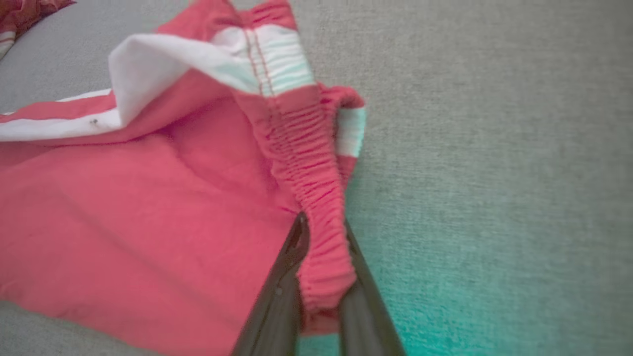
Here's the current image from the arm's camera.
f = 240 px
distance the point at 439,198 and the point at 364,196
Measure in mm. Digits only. 32
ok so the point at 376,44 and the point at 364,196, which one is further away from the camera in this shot point at 376,44
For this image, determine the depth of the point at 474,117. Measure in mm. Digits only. 111
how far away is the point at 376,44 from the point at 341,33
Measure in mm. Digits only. 24
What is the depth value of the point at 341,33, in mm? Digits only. 144
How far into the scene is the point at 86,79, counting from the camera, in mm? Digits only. 189
